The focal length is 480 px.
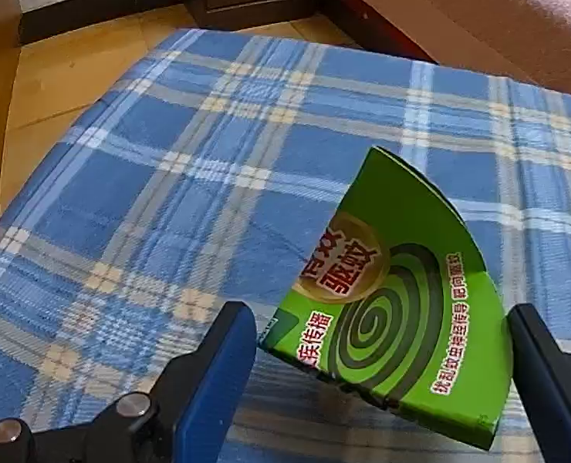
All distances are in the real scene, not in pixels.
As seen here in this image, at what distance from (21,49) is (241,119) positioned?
1.71 meters

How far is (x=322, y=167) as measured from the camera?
0.21 meters

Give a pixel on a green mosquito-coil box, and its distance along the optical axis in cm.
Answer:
(391, 303), 12.0 cm

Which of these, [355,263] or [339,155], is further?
[339,155]

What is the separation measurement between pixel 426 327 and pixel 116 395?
10.0 cm

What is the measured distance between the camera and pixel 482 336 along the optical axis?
0.345 ft

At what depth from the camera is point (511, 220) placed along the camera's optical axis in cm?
18.7

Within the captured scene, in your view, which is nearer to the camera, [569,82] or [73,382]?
[73,382]

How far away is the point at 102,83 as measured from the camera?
130.6 cm

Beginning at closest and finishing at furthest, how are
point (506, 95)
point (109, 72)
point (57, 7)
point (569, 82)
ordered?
point (506, 95) < point (569, 82) < point (109, 72) < point (57, 7)

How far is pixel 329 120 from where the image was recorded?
0.23 meters

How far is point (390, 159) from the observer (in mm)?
112

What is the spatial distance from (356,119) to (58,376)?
18.1 cm

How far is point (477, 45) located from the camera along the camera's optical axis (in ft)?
2.95

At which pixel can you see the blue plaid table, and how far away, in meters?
(237,172), 0.208 meters

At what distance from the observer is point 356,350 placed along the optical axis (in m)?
0.12

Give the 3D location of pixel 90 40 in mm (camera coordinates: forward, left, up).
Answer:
(1497, 725, 647)

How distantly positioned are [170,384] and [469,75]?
10.04 inches

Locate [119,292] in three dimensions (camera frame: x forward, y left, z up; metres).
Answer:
(0.168, 0.062, -0.023)
